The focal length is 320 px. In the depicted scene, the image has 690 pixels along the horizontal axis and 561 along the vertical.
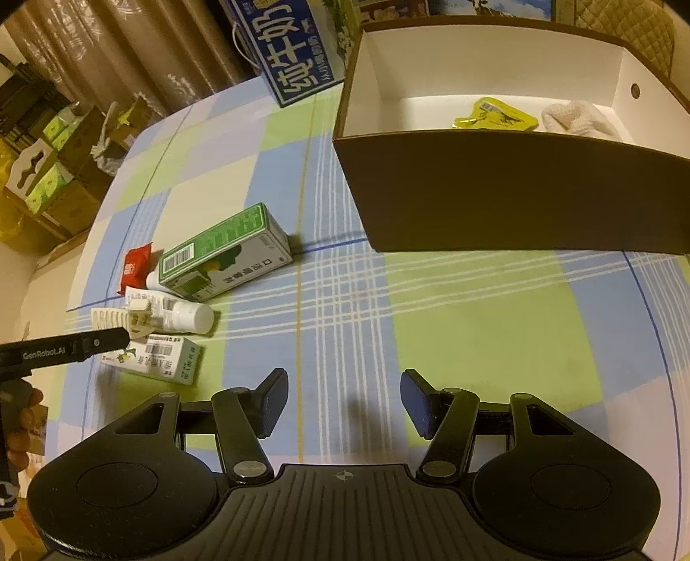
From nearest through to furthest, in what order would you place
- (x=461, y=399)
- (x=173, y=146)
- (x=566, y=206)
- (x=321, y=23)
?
(x=461, y=399), (x=566, y=206), (x=321, y=23), (x=173, y=146)

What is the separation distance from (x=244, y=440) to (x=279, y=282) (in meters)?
0.229

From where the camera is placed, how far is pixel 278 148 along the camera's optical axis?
1.247ft

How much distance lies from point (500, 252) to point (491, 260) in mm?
12

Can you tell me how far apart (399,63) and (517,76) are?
153mm

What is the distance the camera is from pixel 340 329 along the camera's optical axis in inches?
9.95

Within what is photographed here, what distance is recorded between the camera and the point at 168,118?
0.557 meters

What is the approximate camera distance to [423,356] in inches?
8.91

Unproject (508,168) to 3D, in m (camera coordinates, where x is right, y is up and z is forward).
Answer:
(0.098, 0.078, 0.164)

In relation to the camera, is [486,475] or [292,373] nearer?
[486,475]

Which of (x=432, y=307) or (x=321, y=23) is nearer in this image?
(x=432, y=307)

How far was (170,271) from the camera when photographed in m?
0.260

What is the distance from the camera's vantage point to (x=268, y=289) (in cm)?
28.9

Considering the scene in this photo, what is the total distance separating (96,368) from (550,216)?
493 millimetres

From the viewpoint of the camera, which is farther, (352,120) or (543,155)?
(352,120)

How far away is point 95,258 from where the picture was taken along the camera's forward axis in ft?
1.328

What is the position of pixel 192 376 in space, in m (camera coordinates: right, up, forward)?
(-0.137, -0.070, 0.264)

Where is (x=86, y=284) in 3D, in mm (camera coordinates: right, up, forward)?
(-400, 23, 386)

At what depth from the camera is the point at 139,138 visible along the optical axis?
56.5cm

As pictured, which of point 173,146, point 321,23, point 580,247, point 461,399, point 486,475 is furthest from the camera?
point 173,146

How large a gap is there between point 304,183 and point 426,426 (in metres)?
0.299

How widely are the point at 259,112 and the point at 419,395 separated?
495mm

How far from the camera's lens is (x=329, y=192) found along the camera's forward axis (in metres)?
0.321
